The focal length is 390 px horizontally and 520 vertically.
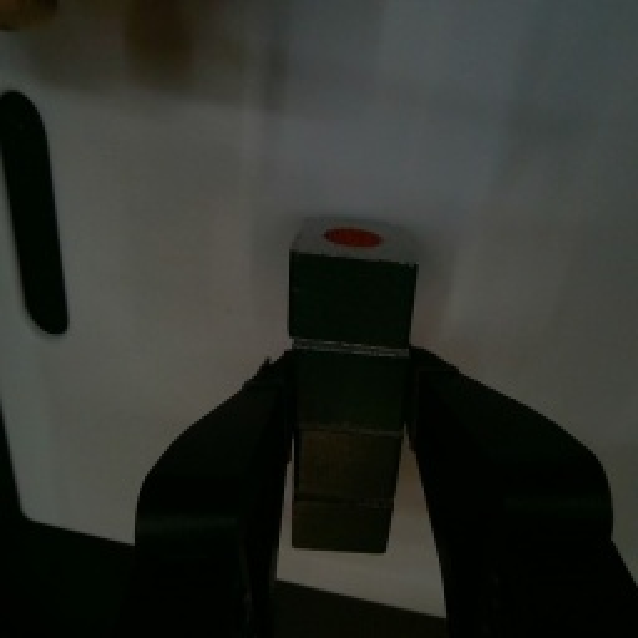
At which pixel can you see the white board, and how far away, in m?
(512, 252), 0.139 m

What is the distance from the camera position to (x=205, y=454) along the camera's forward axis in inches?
3.15

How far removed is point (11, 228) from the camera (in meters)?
0.156

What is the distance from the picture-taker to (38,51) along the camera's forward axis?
133mm

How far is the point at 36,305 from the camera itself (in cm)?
16.8

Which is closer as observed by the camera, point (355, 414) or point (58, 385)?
point (355, 414)

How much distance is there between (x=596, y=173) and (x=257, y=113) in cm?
11.4

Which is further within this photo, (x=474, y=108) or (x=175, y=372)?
(x=175, y=372)

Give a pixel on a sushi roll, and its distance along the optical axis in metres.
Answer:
(352, 312), 0.119 metres

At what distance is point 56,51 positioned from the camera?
13.3 cm

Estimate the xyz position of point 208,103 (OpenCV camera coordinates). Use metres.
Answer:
(-0.039, -0.056, 0.133)

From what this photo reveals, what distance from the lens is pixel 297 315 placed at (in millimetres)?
120

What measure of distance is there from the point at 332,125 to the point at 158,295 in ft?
0.286

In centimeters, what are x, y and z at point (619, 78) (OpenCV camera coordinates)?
(9.1, -5.5, 11.8)

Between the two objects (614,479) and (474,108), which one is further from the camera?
(614,479)

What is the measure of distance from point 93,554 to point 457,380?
0.216 meters

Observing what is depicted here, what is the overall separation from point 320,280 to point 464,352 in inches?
2.79

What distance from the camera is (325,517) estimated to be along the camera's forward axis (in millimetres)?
137

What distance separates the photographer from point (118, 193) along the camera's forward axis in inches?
5.80
